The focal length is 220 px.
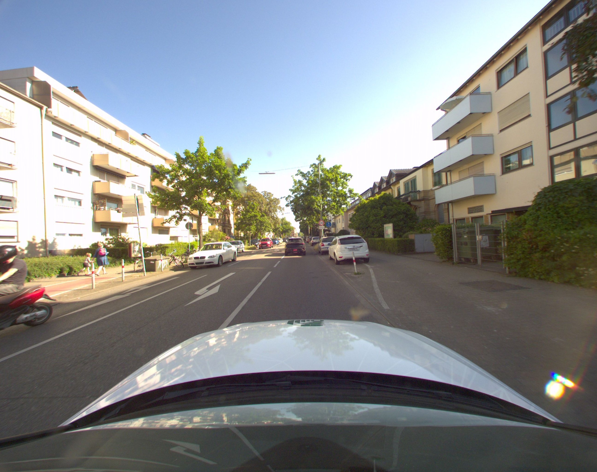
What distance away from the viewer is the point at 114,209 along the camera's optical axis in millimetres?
22147

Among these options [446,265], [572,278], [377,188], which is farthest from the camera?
[377,188]

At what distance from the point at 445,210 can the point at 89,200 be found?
33.1 meters

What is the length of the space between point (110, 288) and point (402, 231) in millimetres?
19096

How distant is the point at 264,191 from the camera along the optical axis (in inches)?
2389

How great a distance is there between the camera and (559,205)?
5.49 metres

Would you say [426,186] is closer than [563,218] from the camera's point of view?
No

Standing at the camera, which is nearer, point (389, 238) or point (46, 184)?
point (389, 238)

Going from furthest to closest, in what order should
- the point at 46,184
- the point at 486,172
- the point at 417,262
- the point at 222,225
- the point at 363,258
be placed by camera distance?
1. the point at 222,225
2. the point at 46,184
3. the point at 486,172
4. the point at 363,258
5. the point at 417,262

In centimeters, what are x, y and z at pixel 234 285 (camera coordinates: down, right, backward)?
(164, -220, -723)

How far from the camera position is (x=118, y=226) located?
2426 centimetres

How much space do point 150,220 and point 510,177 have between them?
36.6 metres

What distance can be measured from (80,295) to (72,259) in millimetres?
7580

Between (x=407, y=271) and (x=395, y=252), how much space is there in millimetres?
6648

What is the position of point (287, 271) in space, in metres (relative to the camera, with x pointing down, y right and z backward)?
(1.62, -0.68, -10.01)

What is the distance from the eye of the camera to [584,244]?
464cm

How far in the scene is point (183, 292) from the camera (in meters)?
6.81

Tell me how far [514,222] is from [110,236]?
84.7ft

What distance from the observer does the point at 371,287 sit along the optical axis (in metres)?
6.37

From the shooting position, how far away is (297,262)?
13.6m

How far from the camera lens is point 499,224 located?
6.73 m

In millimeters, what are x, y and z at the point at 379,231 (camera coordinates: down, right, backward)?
(-317, 6636, -19351)

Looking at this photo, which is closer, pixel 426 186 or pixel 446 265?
pixel 446 265
